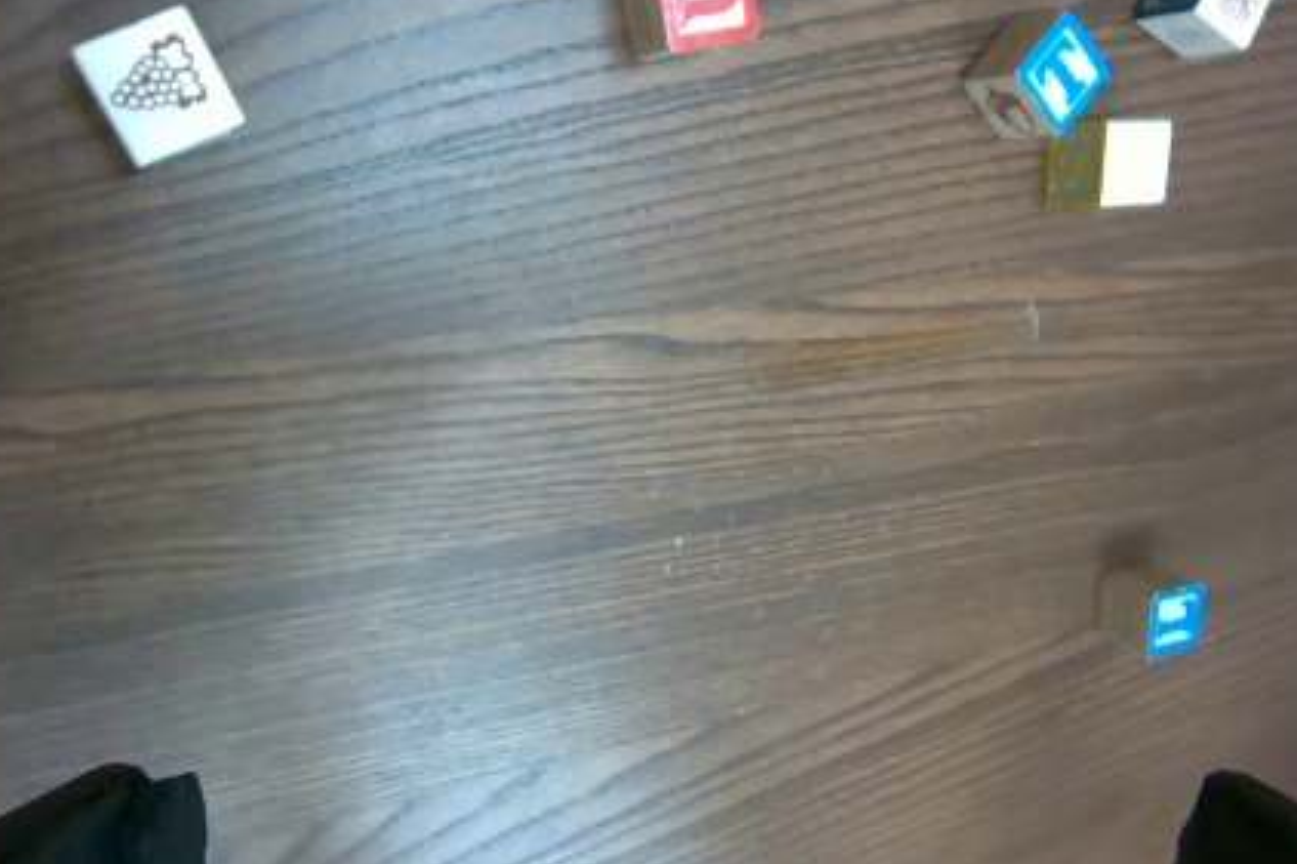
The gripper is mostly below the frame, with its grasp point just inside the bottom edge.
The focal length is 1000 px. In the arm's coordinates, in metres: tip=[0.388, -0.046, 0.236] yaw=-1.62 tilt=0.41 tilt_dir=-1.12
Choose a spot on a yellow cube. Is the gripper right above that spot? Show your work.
Yellow cube: at (1114, 152)
Where the gripper would land: (365, 387)
Error right in the picture ≈ 0.261 m
Error up in the picture ≈ 0.077 m
Picture right, in the arm's axes = (cos(yaw), sin(yaw)) = (cos(-1.62), sin(-1.62)) = (-0.049, -0.999)
Picture up, in the arm's axes = (-sin(yaw), cos(yaw)) = (0.999, -0.049)
Move = error right · picture right + error up · picture up = 0.261 · (-0.049, -0.999) + 0.077 · (0.999, -0.049) = (0.064, -0.265) m
Goal = tip + move = (0.388, -0.046) + (0.064, -0.265) = (0.452, -0.311) m
Length of the move = √(0.064² + (-0.265)²) = 0.273 m
Lined up (within 0.02 m)? 0.273 ≥ 0.02, so no
